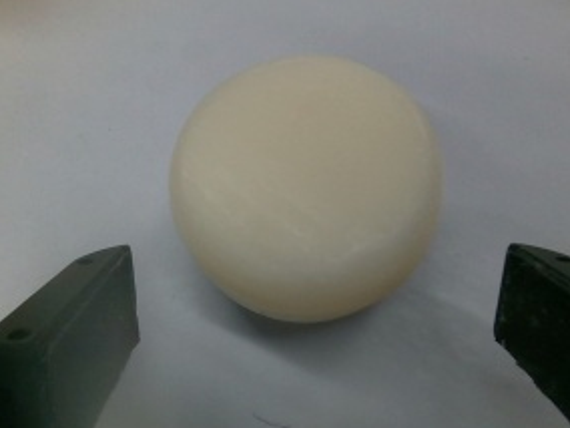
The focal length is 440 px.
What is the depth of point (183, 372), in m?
0.124
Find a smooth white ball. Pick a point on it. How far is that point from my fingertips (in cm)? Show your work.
Where the fingertips would meet: at (310, 264), depth ≈ 11.2 cm
Smooth white ball: at (308, 171), depth ≈ 9.9 cm
Forward = object depth − fingertip depth = 9.9 − 11.2 = -1.3 cm
Right of the fingertips ≈ -0.2 cm
Down from the fingertips ≈ -2.2 cm
Distance = √(forward² + right² + down²) = √((-1.3)² + (-0.2)² + (-2.2)²) = 2.6 cm
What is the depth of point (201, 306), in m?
0.129
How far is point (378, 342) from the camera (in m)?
0.122
